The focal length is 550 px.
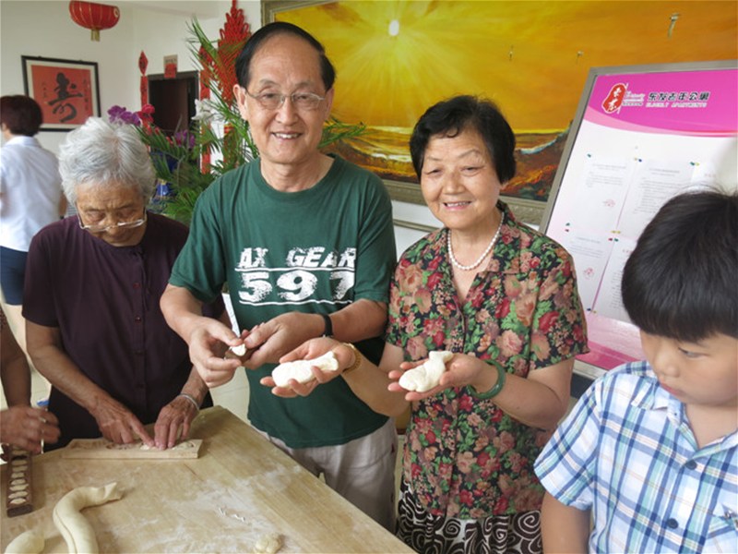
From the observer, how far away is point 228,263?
1.48m

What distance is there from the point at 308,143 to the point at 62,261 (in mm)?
776

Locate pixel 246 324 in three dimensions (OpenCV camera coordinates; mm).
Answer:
(-333, 129, 1495)

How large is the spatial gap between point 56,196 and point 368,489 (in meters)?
3.33

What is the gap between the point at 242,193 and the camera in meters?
1.46

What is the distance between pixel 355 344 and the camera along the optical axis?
1481 mm

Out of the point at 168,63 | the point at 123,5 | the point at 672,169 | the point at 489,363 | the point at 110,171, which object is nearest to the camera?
the point at 489,363

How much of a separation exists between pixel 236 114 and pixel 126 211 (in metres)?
2.37

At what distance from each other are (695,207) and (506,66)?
240 cm

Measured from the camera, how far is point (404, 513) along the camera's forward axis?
4.53ft

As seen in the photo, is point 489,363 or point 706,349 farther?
point 489,363

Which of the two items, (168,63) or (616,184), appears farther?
(168,63)

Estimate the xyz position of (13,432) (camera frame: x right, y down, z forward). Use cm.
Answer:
(-84, 37, 129)

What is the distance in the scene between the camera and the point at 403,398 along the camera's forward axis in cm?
130

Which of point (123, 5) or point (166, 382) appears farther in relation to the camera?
point (123, 5)

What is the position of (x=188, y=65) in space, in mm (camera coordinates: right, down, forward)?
(-2103, -2469, 6402)

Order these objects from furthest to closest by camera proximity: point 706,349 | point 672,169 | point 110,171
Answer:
point 672,169 > point 110,171 > point 706,349

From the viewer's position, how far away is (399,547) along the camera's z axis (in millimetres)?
1051

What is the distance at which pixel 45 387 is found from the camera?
12.3ft

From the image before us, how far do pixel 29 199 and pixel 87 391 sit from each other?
2.76 metres

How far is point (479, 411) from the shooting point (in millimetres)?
1219

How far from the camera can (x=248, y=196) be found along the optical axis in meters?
1.45

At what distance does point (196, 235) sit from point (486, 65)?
7.18 feet
